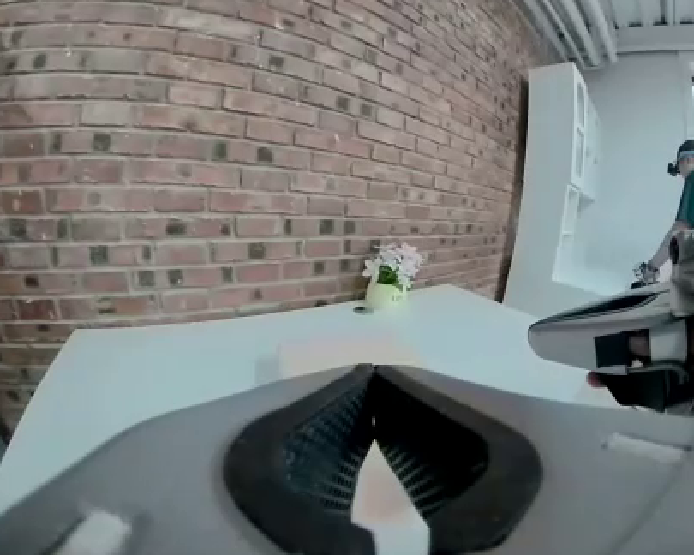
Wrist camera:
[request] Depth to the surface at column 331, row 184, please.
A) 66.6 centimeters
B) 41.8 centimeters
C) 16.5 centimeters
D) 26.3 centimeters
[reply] A
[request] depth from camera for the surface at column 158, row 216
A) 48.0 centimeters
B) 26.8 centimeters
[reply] A
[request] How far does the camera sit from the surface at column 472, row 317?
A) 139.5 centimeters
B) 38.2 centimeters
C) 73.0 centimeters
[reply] C
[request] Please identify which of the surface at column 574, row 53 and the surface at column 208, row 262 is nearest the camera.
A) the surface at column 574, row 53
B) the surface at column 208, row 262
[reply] B
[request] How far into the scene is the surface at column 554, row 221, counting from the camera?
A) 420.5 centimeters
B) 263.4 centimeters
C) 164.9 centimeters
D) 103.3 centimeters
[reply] D
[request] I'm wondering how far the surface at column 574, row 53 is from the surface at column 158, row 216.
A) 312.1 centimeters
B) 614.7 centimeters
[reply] A
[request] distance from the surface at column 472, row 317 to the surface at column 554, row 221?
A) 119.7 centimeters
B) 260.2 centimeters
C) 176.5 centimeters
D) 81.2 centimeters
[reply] D
